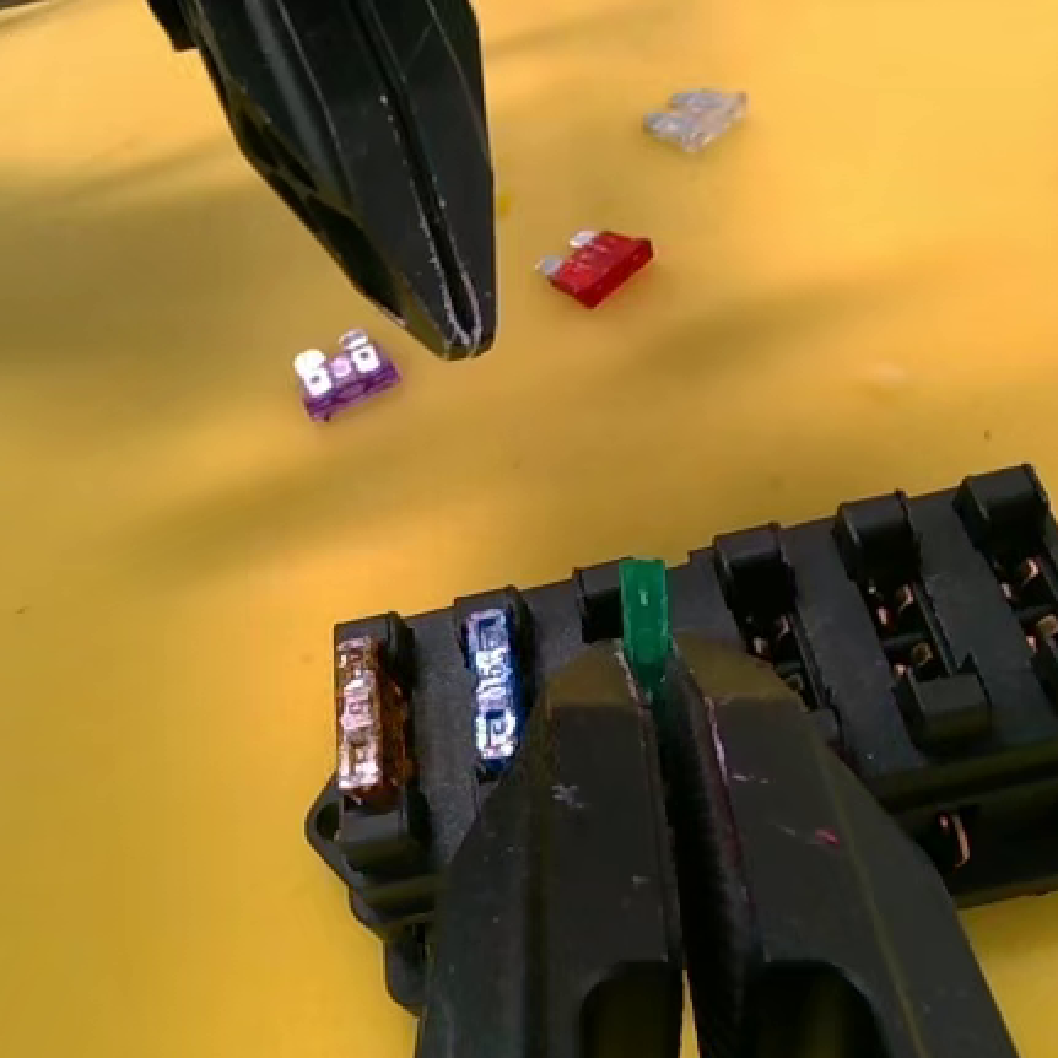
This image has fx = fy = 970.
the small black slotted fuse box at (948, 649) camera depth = 111 millimetres
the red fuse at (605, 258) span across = 18 millimetres
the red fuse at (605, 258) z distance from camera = 194 millimetres
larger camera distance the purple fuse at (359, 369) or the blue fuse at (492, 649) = The purple fuse
